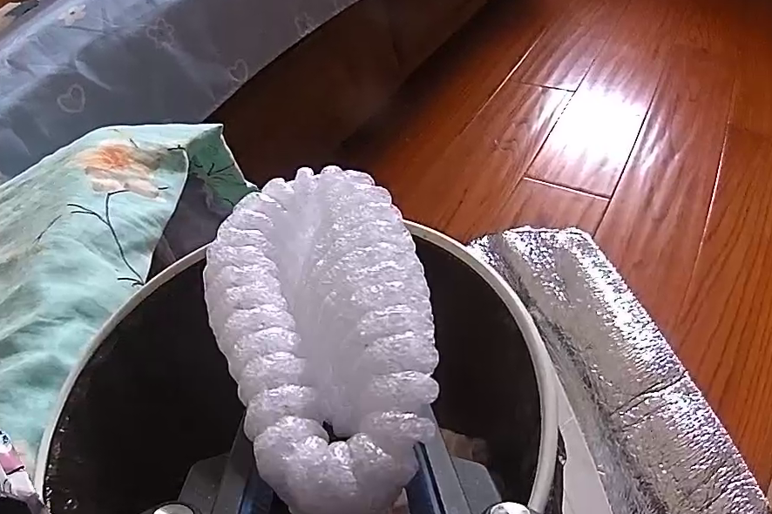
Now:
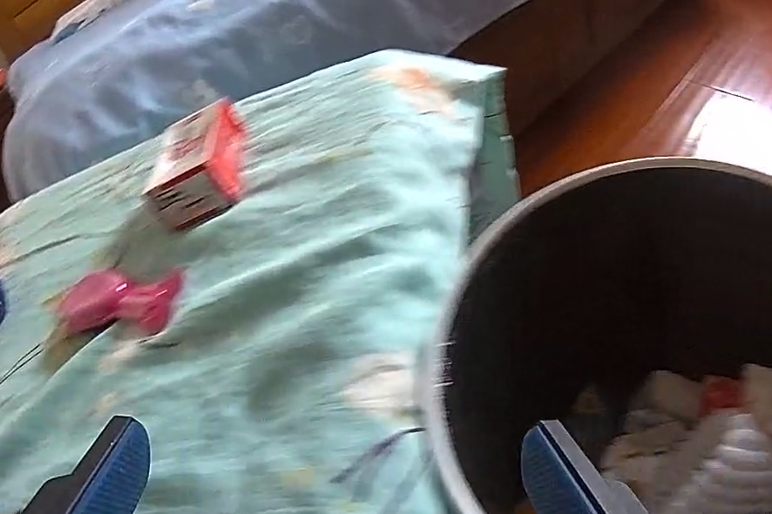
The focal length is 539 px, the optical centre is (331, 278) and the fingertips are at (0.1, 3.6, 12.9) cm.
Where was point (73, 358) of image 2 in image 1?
out of view
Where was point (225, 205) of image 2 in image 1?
out of view
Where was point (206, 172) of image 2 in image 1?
out of view
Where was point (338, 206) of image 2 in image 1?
[8, 306]
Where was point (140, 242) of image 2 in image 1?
out of view
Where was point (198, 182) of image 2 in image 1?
out of view
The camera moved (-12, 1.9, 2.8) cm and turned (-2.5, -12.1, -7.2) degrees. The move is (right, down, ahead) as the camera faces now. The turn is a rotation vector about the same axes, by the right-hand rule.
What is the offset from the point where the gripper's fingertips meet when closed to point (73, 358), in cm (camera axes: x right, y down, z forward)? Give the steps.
In image 1: out of view, so can't triangulate
Depth by eye ≈ 26.3 cm
Right of the camera ≈ -13.8 cm
Down from the camera ≈ 4.3 cm
Offset = (right, down, depth) - fingertips = (-13.8, 4.3, 26.3) - (0.1, 3.6, 12.9) = (-13.9, 0.7, 13.4) cm
Would closing now pinch that exact spot? no
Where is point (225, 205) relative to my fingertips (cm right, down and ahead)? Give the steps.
In image 1: out of view, so can't triangulate
Depth by eye ≈ 29.9 cm
Right of the camera = (x - centre x) * depth / focal length = (225 - 331) * 29.9 / 539 = -5.9 cm
Down from the camera = (y - centre y) * depth / focal length = (205 - 278) * 29.9 / 539 = -4.0 cm
Offset = (right, down, depth) - fingertips = (-5.9, -4.0, 29.9) - (0.1, 3.6, 12.9) = (-6.0, -7.6, 17.0) cm
Would closing now pinch that exact spot? no
